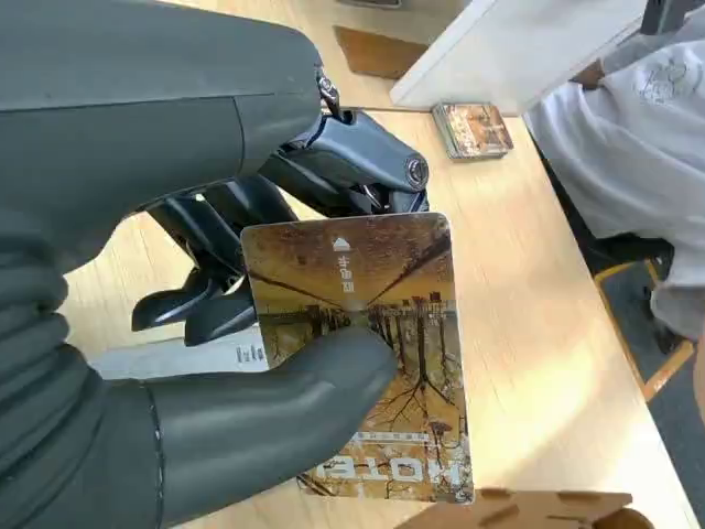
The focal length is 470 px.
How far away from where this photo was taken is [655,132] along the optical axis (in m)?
0.466

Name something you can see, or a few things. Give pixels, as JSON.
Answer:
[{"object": "card", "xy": [415, 380]}]

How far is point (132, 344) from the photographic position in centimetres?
26.0

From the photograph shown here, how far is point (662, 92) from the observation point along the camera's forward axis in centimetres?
46.6

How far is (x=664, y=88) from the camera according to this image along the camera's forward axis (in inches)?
18.33

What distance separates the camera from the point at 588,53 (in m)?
0.406
